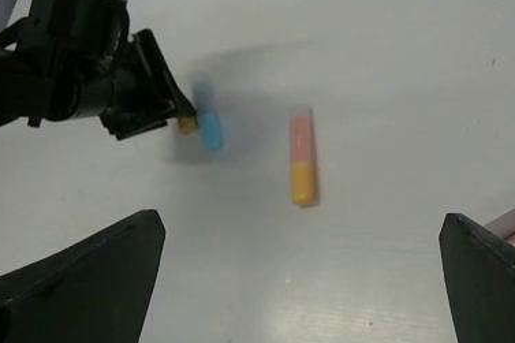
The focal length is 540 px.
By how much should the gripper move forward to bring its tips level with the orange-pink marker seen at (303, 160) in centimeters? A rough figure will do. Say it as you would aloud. Twenty-eight centimetres.
